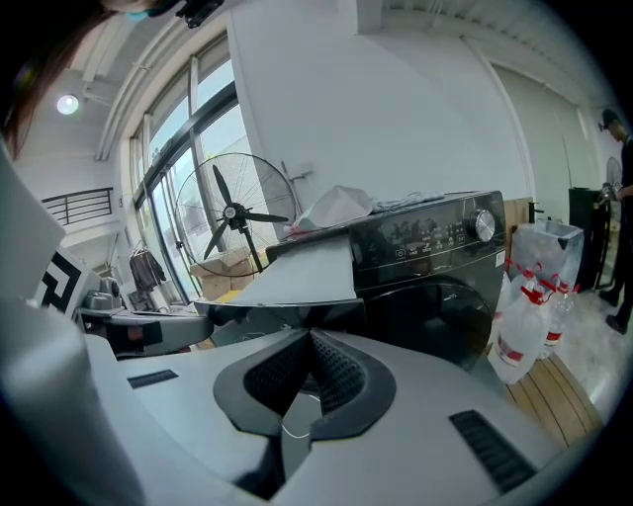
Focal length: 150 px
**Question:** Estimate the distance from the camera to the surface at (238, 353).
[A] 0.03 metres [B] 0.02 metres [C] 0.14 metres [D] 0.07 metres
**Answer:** [D] 0.07 metres

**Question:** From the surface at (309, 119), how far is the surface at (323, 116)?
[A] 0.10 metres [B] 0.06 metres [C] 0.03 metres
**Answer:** [A] 0.10 metres

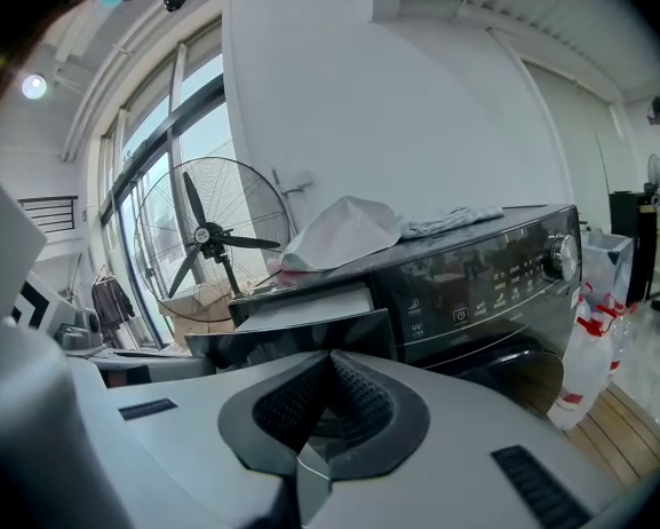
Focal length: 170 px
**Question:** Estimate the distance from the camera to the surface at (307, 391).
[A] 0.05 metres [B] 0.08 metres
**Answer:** [B] 0.08 metres

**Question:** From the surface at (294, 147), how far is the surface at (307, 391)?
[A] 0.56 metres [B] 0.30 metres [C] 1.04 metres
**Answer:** [C] 1.04 metres

